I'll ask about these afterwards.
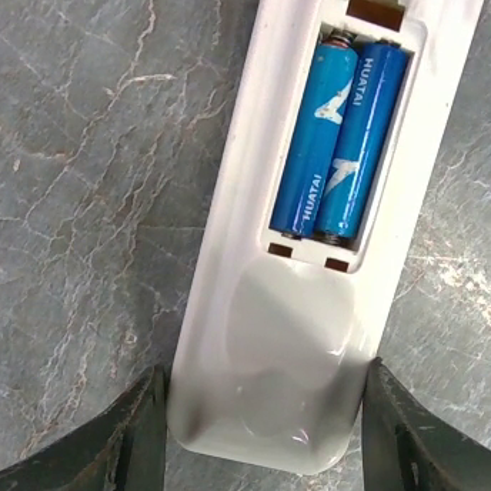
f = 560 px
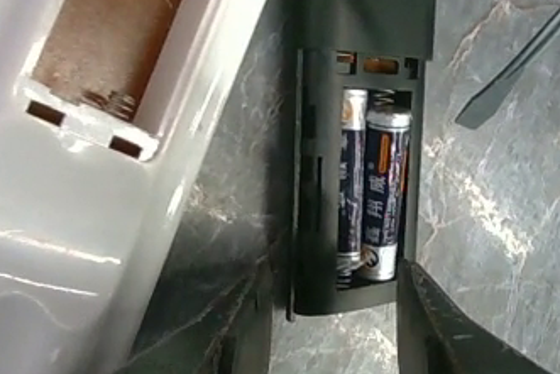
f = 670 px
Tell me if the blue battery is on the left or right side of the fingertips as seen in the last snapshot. right
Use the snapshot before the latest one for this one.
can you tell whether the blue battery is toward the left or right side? right
